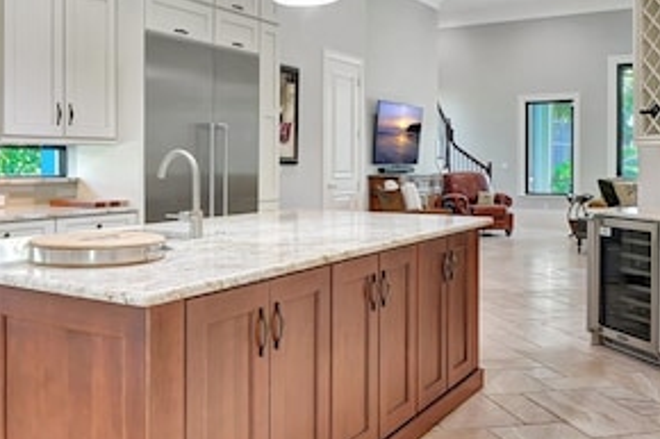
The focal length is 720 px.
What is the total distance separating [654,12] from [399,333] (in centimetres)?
315

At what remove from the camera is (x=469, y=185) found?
1146cm

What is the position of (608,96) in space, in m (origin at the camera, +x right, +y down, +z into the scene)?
(4.32, -1.94, 11.48)

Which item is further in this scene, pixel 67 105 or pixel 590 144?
pixel 590 144

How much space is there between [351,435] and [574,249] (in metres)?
7.83

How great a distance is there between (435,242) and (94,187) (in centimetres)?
254

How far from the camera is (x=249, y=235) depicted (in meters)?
2.88

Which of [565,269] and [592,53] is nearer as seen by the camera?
[565,269]

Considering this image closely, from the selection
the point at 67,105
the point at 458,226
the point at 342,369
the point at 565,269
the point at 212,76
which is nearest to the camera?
the point at 342,369

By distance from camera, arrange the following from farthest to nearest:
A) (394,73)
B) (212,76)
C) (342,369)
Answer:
(394,73) > (212,76) > (342,369)

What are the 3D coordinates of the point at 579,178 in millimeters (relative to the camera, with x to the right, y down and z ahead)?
(3932, -678, 11760)

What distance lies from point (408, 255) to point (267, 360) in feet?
3.42

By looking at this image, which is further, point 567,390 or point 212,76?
point 212,76

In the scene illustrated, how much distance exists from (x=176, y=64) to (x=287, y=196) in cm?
261

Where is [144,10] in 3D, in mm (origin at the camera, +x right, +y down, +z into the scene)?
(-1202, -1355, 4536)

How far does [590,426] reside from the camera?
11.3ft

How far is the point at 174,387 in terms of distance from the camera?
5.95 ft

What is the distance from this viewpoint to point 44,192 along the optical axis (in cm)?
466

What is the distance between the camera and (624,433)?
3.38 m

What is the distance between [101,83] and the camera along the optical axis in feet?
14.7

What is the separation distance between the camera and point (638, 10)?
4.88 metres

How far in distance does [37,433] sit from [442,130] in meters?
11.1

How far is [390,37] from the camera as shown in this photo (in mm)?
9841
